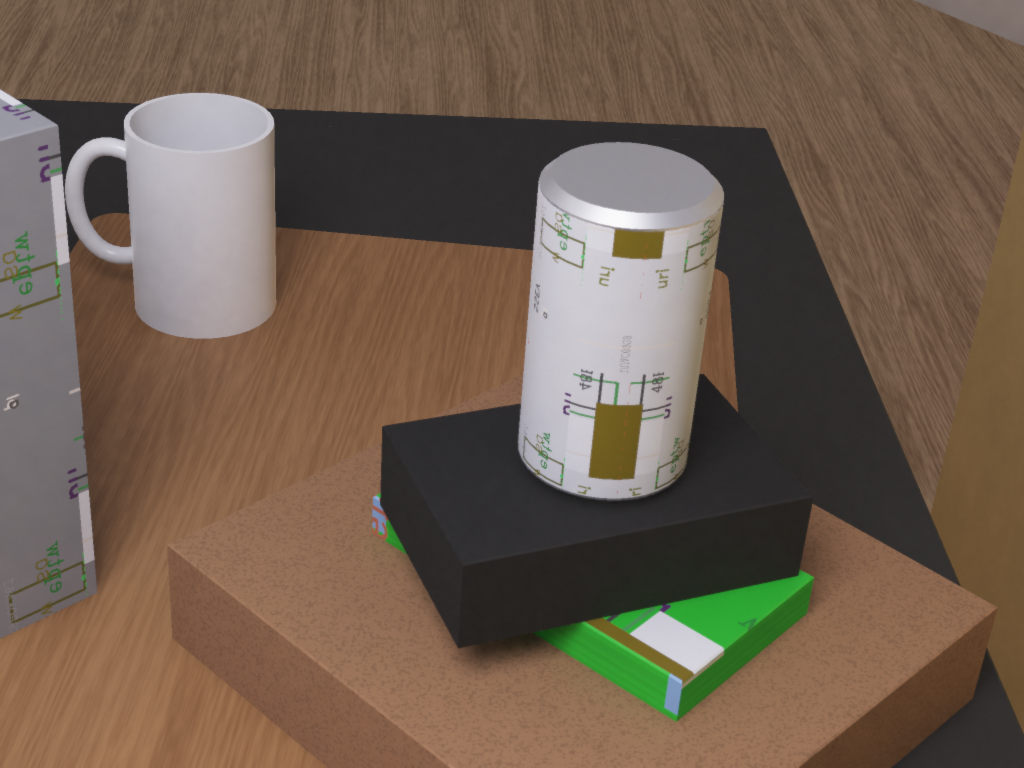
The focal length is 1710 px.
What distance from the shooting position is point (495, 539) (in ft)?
2.049

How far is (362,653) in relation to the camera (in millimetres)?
658

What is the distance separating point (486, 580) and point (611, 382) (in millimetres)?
85

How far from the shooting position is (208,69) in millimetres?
2865

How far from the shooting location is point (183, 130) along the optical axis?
95.9 centimetres

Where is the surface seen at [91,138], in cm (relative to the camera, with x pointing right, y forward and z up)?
(-28.4, 115.7, 16.6)

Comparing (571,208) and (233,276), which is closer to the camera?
(571,208)

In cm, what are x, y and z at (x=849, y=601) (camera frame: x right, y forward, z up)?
(13.9, 70.4, -8.9)

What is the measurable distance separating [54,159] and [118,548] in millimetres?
214

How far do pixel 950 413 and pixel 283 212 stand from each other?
4.036 feet

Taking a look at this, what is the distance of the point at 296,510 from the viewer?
732 mm

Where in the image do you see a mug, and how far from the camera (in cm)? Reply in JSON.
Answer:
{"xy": [192, 212], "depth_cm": 90.5}

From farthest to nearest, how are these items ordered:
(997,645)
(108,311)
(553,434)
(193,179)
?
1. (997,645)
2. (108,311)
3. (193,179)
4. (553,434)

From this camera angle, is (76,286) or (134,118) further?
(76,286)

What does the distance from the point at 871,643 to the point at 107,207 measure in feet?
1.956

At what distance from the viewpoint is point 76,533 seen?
733 millimetres

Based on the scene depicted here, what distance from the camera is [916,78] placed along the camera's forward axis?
9.955ft

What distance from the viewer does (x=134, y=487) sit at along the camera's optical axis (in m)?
0.826
